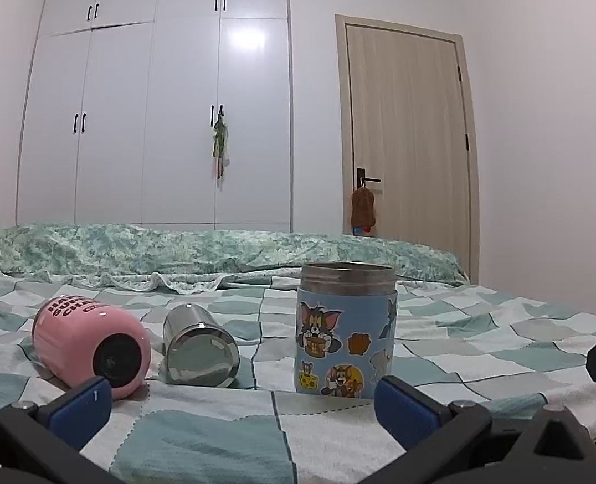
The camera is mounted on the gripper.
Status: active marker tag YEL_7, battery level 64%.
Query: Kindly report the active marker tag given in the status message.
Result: The active marker tag is YEL_7.
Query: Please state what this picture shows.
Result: The picture shows a pink cylindrical object, a shiny metallic cup-like object and a blue cartoon-decorated cup on a checkered bed, with gripper jaws visible at the bottom edge.
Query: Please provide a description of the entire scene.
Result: The scene is a bedroom viewed from just above a bed covered with a green, grey and white checkered sheet, on which a pink object and a metallic object lie on their sides beside an upright blue cup bearing cartoon characters. A folded floral fabric lies across the far side of the bed, and behind it are white cabinets and a closed light wooden door. Dark gripper parts with blue pads appear along the bottom of the view.
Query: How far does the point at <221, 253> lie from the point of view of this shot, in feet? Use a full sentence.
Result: By my estimate, the point at <221, 253> is 3.8 ft from the camera.
